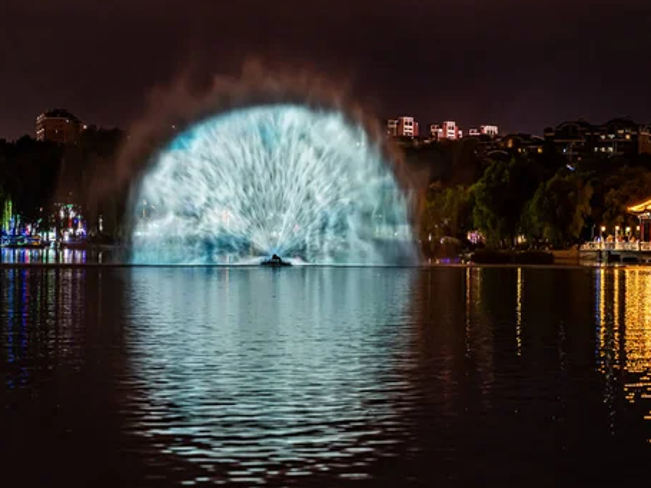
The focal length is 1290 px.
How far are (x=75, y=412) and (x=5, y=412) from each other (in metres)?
1.11

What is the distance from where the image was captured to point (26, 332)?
34.5 m

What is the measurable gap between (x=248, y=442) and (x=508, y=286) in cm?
4641

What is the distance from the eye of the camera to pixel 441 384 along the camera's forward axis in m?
24.7

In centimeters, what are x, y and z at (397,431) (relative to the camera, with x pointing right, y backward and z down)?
(107, -1936, 280)

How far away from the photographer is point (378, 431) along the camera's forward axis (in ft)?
63.4

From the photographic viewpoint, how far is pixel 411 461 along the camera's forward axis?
17218mm

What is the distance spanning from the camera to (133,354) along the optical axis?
29.2m

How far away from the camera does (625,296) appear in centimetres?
5529

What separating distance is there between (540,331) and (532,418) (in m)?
16.1

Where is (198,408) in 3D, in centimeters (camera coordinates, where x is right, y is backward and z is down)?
(-209, -2124, 270)

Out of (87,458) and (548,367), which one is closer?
(87,458)

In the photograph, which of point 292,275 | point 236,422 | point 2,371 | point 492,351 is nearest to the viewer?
point 236,422

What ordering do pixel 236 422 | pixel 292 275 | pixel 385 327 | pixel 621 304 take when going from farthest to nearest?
1. pixel 292 275
2. pixel 621 304
3. pixel 385 327
4. pixel 236 422

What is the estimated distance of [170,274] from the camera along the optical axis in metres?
72.2

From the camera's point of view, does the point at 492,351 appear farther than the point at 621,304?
No

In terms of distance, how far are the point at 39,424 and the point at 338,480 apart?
19.4ft

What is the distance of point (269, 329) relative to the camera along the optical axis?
116ft

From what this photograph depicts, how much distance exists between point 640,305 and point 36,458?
35709 millimetres

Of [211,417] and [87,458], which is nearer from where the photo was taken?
[87,458]

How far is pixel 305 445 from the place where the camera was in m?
18.0

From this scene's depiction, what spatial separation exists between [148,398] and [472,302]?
94.2 feet

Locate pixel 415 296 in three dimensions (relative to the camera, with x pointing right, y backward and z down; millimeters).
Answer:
(3664, -52629, 2152)
